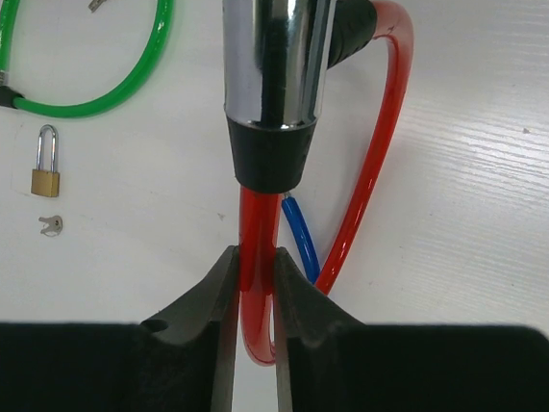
Question: Which is the far one, the spot at pixel [402, 213] or the spot at pixel [311, 292]?
Answer: spot at pixel [402, 213]

Question: From where this photo was taken, how far away is the spot at pixel [438, 91] in millimetres? Just the number.
Answer: 254

Question: In the actual world, the spot at pixel [161, 276] is how far from the spot at pixel [130, 35] in millimetres? Just the number.
Answer: 223

Question: the camera and the spot at pixel [130, 35] more than 200 mm apart? (yes/no)
Answer: yes

